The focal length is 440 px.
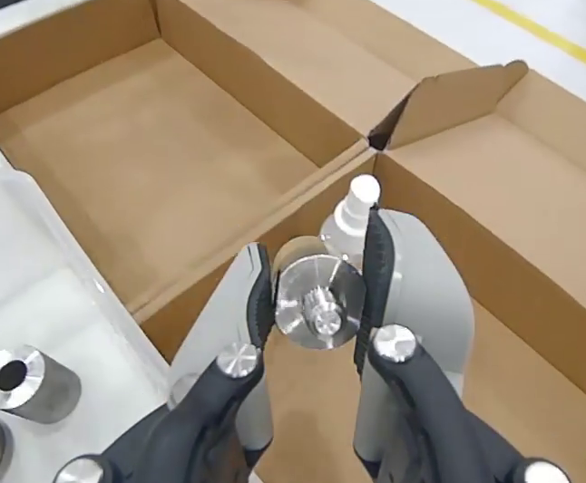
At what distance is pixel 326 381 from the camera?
0.300m

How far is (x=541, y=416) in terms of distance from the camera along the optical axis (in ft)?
0.921

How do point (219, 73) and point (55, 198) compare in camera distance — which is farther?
point (219, 73)

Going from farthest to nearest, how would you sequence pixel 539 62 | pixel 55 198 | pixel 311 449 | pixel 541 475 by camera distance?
pixel 539 62
pixel 55 198
pixel 311 449
pixel 541 475

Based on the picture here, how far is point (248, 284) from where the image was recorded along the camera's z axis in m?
0.111

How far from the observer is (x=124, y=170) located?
40.4 centimetres

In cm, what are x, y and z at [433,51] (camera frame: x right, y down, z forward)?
(16.3, -22.6, 50.5)

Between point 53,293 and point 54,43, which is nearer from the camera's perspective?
point 53,293

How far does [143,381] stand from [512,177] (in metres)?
0.328

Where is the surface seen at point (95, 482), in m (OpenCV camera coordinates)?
(-0.032, 0.039, 0.071)

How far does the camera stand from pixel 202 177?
39.9cm

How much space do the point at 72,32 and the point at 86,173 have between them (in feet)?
0.518

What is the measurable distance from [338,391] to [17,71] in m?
0.425

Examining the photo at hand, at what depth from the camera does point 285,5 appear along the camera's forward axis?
55.3cm

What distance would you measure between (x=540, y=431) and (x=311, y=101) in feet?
0.990

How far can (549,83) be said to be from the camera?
43.1 centimetres

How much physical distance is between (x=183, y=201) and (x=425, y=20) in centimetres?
162.7

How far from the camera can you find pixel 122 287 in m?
0.341

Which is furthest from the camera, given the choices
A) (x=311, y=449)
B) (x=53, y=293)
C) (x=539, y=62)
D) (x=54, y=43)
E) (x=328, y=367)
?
(x=539, y=62)

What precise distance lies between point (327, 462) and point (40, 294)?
9.75 inches

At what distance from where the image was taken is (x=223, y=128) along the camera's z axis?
0.430 m

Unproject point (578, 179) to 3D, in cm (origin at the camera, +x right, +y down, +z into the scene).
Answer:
(26.8, -5.8, 38.6)

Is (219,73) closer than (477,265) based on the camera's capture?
No
